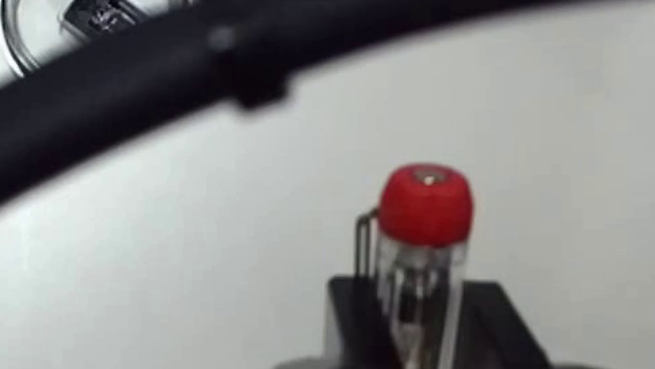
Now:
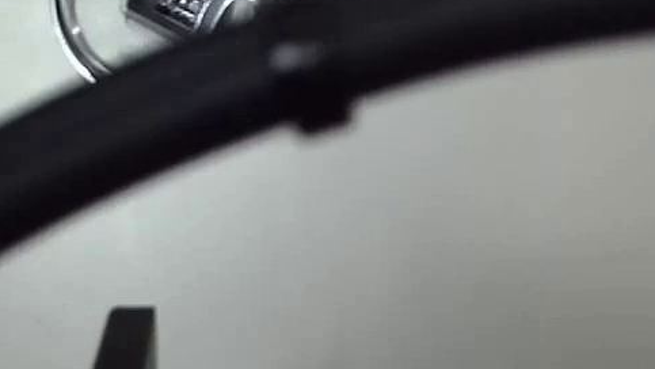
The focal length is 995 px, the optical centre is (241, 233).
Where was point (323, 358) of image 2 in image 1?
[175, 349]
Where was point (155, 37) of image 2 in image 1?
[82, 44]
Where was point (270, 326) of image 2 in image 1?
[134, 312]
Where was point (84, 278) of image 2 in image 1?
out of view
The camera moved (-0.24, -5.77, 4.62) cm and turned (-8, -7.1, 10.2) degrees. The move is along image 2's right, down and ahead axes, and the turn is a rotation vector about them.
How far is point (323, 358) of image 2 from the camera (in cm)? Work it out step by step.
In image 1: (175, 349)
Lens distortion: small
Corrected for the turn = (175, 349) rotated by (8, 7.1, -10.2) degrees = (307, 209)
Shift in y = 209 - 358 = -149 px
Pixels from centre = 209 - 233 = -24 px
Depth = (focal length * move down - pixels from centre * move ahead) / shift = (995 * (-5.77) - (-24) * 4.62) / (-149) = (-5741.15 - (-110.88)) / (-149) = -5630.27 / (-149) = 37.8 cm
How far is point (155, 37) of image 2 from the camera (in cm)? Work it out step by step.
In image 1: (82, 44)
Lens distortion: small
Corrected for the turn = (82, 44) rotated by (8, 7.1, -10.2) degrees = (159, -79)
Shift in y = -79 - 37 = -116 px
Pixels from centre = -79 - 233 = -312 px
Depth = (focal length * move down - pixels from centre * move ahead) / shift = (995 * (-5.77) - (-312) * 4.62) / (-116) = (-5741.15 - (-1441.44)) / (-116) = -4299.71 / (-116) = 37.1 cm
